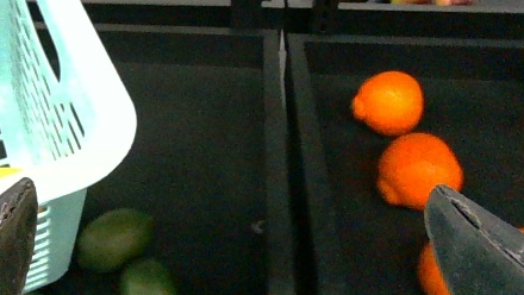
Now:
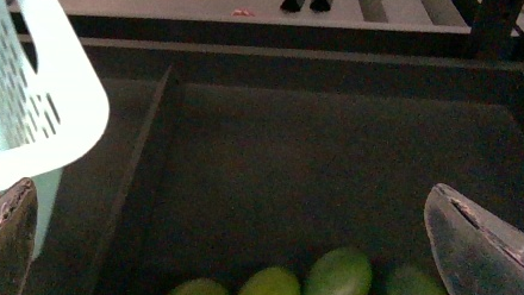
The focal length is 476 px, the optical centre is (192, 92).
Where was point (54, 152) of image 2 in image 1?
moved
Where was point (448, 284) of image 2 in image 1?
on the gripper
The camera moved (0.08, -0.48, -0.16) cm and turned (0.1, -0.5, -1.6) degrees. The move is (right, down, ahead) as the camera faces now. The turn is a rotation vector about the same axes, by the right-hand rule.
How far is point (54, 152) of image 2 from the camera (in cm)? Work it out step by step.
Same point in image 1: it moved, so can't triangulate
Depth by eye ≈ 20.7 cm
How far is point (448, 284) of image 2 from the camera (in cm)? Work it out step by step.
Same point in image 1: it moves with the camera, so can't triangulate
Depth by eye ≈ 9.3 cm
